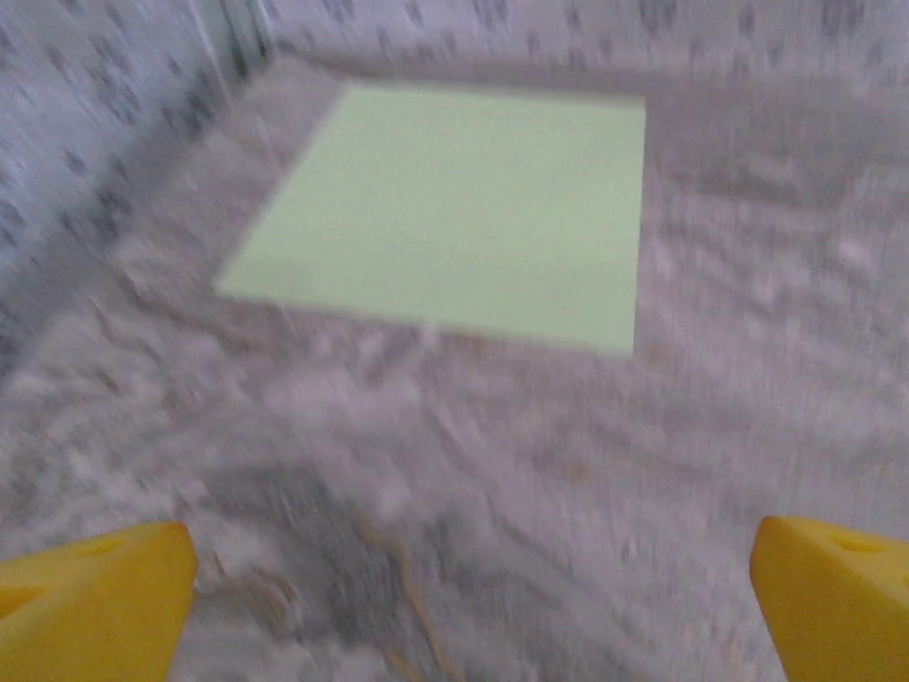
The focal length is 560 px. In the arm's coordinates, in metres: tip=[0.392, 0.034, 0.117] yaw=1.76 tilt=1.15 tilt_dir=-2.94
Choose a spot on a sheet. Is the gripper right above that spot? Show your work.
Sheet: pixel (455, 206)
Where the gripper would land: (478, 666)
Offset right in the picture ≈ -0.010 m
Offset up in the picture ≈ 0.212 m
Picture right, in the arm's axes = (cos(yaw), sin(yaw)) = (cos(1.76), sin(1.76)) = (-0.188, 0.982)
Picture up, in the arm's axes = (-sin(yaw), cos(yaw)) = (-0.982, -0.188)
Move = offset right * picture right + offset up * picture up = -0.010 * (-0.188, 0.982) + 0.212 * (-0.982, -0.188) = (-0.206, -0.050) m
New position = tip + move = (0.392, 0.034) + (-0.206, -0.050) = (0.186, -0.016) m
Length of the move = sqrt((-0.206)^2 + (-0.050)^2) = 0.212 m
Lined up (within 0.02 m)? 0.212 >= 0.02, so no
